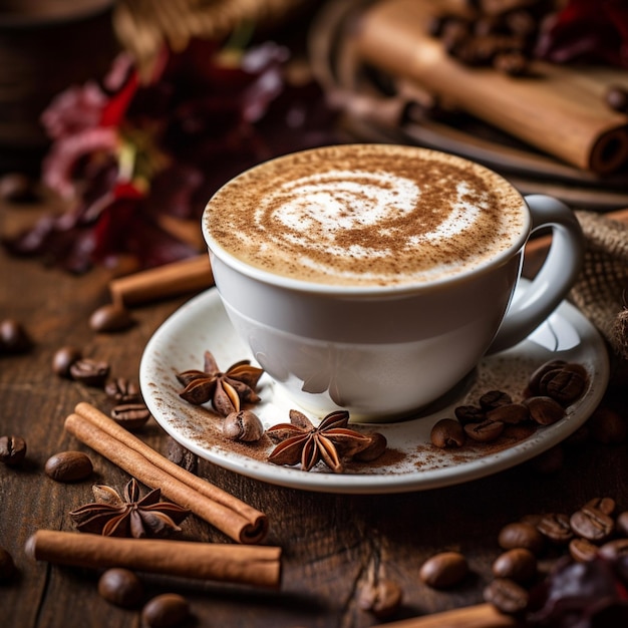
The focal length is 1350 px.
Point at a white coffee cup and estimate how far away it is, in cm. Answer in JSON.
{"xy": [380, 316], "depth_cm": 39.8}
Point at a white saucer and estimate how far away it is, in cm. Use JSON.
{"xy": [400, 436], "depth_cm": 43.1}
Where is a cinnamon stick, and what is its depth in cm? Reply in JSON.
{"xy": [162, 556], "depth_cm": 39.7}
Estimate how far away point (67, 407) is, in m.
0.487
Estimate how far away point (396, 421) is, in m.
0.441
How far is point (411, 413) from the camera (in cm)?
44.2
